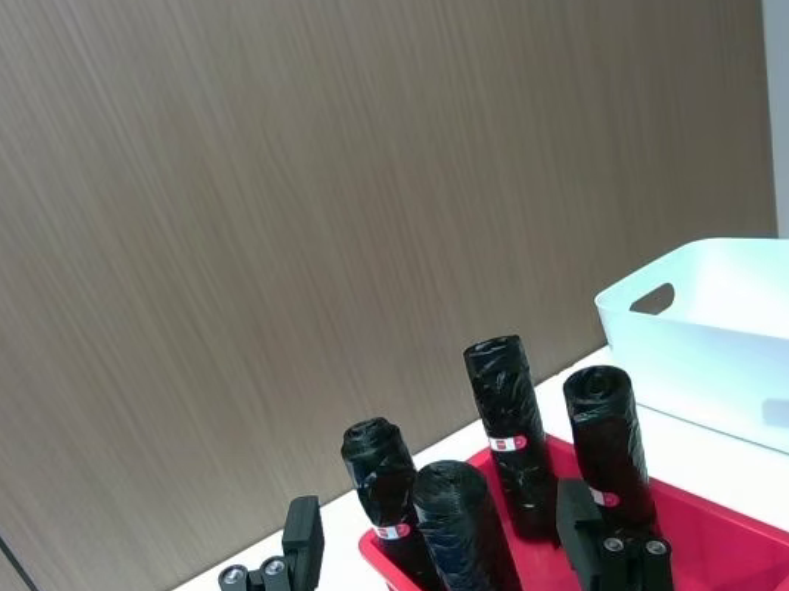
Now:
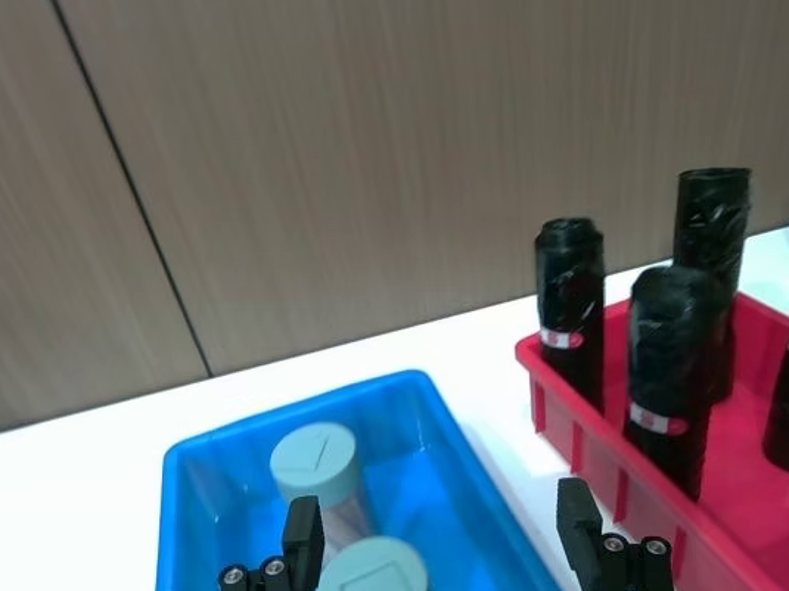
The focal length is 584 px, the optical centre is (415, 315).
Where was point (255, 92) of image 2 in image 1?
[72, 352]
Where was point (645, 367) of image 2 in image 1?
[442, 561]
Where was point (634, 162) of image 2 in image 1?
[452, 326]
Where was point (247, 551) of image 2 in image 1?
out of view
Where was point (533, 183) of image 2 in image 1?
[364, 367]
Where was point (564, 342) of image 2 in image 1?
[393, 534]
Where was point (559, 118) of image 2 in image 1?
[372, 307]
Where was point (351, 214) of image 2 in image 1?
[193, 439]
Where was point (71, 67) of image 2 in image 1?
out of view
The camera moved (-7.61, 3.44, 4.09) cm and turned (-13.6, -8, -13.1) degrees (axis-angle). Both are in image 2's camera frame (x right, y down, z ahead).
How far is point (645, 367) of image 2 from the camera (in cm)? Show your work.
Same point in image 1: (442, 561)
Lens distortion: small
With the camera's turn undone = (442, 561) rotated by (13.6, 8, 13.1) degrees = (481, 421)
Parallax in x = 481 - 645 = -164 px
Pixels from centre = 481 - 415 = 66 px
Depth = (focal length * move right - pixels from centre * move ahead) / parallax = (584 * (-7.61) - 66 * 4.09) / (-164) = (-4444.24 - 269.94) / (-164) = -4714.18 / (-164) = 28.7 cm
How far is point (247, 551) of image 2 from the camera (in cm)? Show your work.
Same point in image 1: out of view, so can't triangulate
Depth by eye: about 37.5 cm
